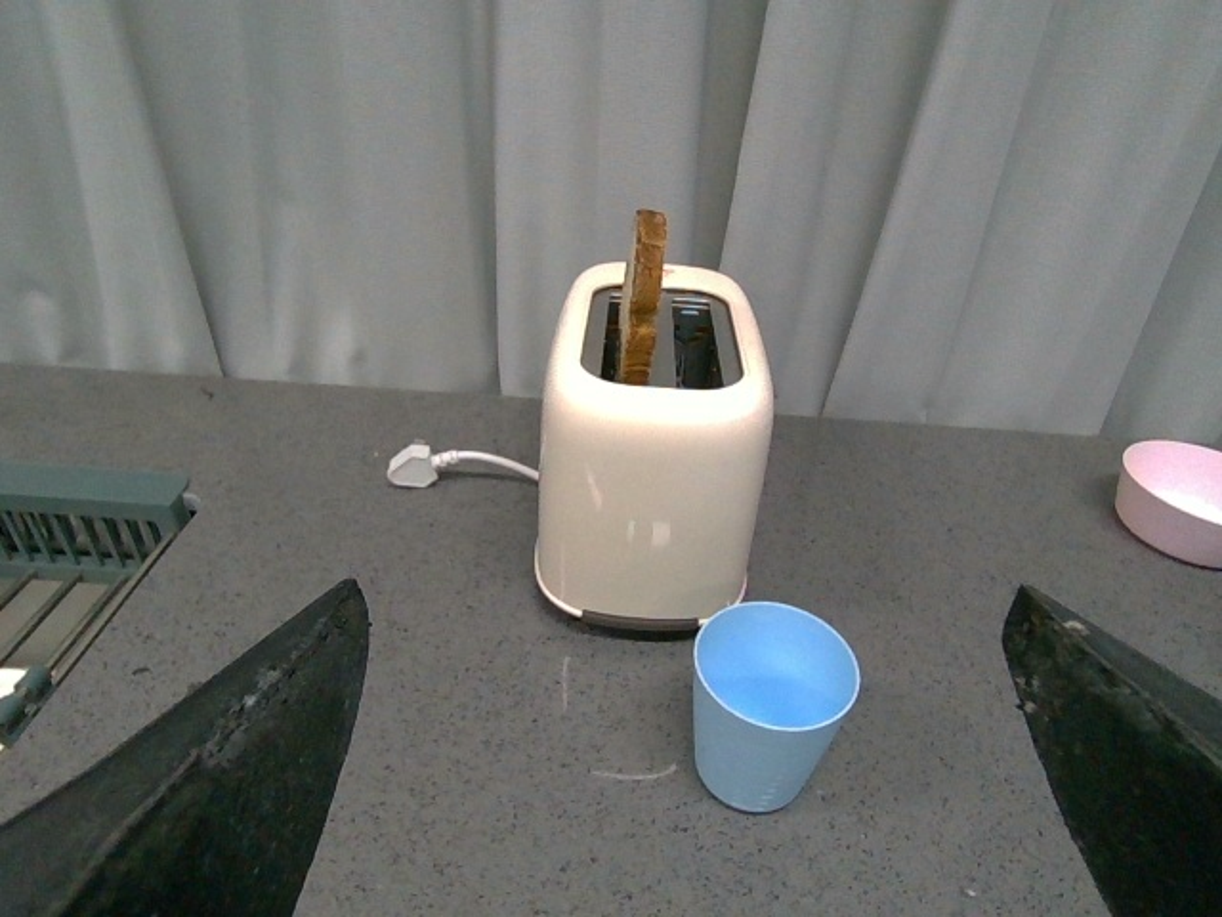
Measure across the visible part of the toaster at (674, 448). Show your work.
Actual size ≈ 12.5 cm
Endpoints: (540, 440), (767, 454)
Size in the image = √((767 - 540)² + (454 - 440)²) = 227 px
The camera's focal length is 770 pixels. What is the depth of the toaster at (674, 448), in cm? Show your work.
Distance from the camera = focal length · actual size / size in the image = 770 · 12.5 / 227 = 42.4 cm
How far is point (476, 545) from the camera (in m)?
0.542
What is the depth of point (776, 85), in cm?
55.5
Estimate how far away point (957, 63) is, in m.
0.542
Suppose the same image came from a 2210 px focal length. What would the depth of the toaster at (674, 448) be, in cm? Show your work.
Distance from the camera = focal length · actual size / size in the image = 2210 · 12.5 / 227 = 121.7 cm
